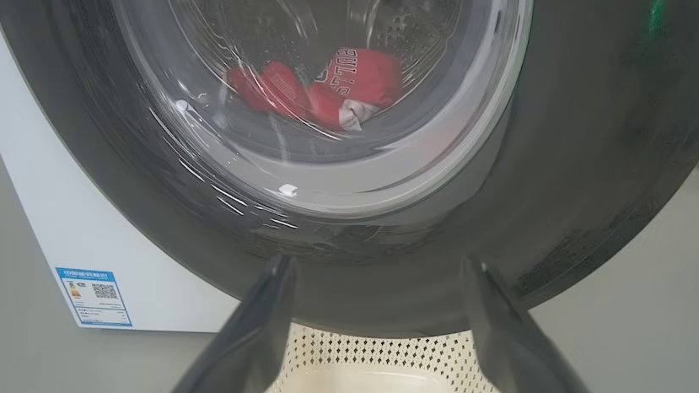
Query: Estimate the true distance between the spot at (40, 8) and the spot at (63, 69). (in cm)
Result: 4.7 centimetres.
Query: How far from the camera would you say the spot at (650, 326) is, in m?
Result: 0.720 metres.
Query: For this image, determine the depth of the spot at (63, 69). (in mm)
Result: 357 millimetres.
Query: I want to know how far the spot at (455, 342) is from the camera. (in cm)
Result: 55.6 centimetres.
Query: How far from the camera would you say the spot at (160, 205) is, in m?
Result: 0.410 metres.
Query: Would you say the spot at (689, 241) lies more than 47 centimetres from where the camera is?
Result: Yes.
